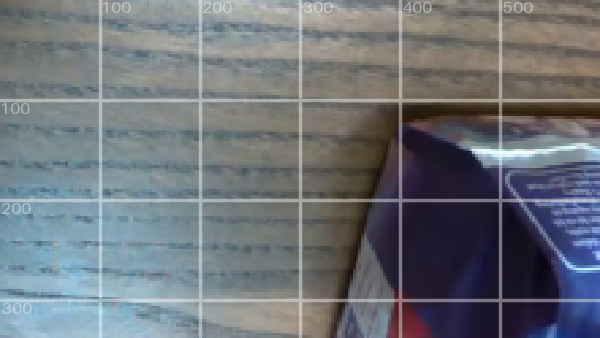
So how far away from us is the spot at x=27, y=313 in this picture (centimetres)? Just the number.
12.7
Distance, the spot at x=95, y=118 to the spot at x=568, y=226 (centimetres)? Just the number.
8.3
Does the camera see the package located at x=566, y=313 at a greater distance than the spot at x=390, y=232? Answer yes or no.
no
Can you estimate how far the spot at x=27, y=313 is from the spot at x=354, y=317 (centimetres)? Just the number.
7.1
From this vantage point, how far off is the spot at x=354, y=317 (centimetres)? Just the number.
14.4
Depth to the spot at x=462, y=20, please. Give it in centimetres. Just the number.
12.8
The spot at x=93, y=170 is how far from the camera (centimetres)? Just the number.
11.7
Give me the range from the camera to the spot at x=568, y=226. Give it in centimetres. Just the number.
10.4
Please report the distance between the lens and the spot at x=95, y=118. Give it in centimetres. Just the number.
11.3
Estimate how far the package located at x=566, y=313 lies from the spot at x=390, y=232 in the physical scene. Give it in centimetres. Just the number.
4.4
